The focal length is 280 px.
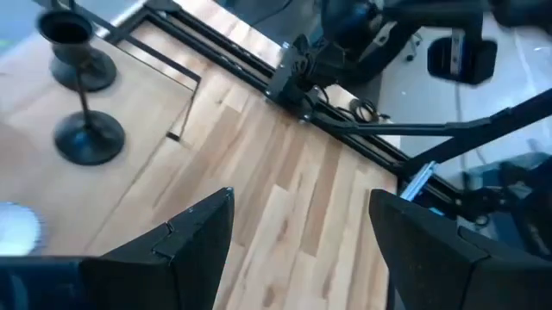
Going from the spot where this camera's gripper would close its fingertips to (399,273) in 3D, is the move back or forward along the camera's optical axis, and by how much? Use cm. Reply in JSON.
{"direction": "back", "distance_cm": 2.3}

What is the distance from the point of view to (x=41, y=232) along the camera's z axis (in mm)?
245

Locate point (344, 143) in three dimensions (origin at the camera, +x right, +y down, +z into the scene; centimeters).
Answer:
(17.5, -3.7, 73.5)

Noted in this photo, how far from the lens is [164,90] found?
39.4 cm

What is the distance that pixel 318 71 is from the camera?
0.57 meters

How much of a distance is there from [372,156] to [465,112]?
2.79 metres

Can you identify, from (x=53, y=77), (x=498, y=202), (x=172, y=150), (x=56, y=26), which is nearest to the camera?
(x=56, y=26)

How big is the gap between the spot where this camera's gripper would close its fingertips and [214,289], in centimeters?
4.4

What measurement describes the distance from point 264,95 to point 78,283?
677 mm

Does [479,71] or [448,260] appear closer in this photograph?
[448,260]

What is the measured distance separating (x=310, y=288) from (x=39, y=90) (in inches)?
20.07

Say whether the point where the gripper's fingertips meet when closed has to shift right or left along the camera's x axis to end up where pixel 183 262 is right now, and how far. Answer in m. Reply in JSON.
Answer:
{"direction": "left", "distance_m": 0.032}

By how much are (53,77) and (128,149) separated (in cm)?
12.4

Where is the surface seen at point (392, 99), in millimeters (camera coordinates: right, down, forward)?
(1019, -519, 2486)

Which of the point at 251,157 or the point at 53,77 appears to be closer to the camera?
the point at 53,77

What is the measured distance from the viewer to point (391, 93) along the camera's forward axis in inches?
99.41

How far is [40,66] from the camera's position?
33.0 centimetres

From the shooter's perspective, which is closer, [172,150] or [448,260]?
[448,260]

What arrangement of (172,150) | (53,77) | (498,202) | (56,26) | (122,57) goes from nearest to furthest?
(56,26) < (53,77) < (122,57) < (172,150) < (498,202)

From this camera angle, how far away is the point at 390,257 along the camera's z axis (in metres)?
0.09

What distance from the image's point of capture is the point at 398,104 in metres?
2.48

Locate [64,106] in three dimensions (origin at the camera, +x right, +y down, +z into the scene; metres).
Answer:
(-0.250, -0.060, 0.324)

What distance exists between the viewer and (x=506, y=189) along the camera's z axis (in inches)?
28.00

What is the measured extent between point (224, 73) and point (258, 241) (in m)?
0.40

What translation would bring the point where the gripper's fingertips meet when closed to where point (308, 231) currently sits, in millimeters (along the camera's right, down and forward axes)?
(52, 133, 463)

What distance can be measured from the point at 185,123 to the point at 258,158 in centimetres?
16.5

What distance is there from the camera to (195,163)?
1.746ft
